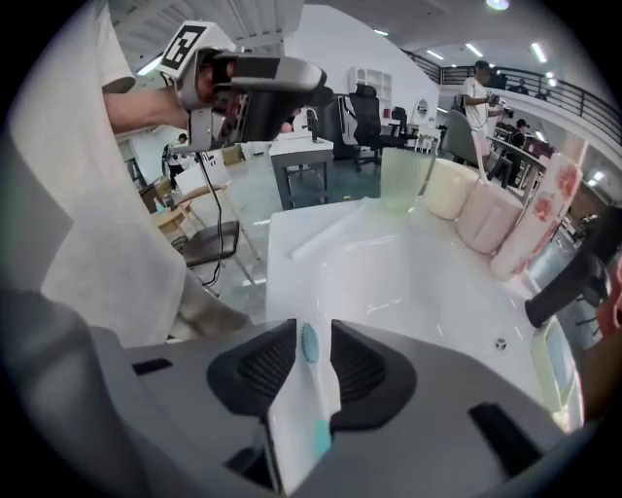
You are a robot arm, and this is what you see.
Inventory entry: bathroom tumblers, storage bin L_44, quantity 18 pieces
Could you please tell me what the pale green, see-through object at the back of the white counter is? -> It is a translucent cup.
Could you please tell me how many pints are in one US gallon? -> There are eight US pints in one US gallon.
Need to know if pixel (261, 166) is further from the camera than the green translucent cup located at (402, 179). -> yes
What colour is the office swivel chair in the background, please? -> Black
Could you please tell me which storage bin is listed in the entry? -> Storage bin L_44
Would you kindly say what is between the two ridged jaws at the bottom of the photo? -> A slim white object with teal patches is between the jaws.
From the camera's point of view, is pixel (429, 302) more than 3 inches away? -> yes
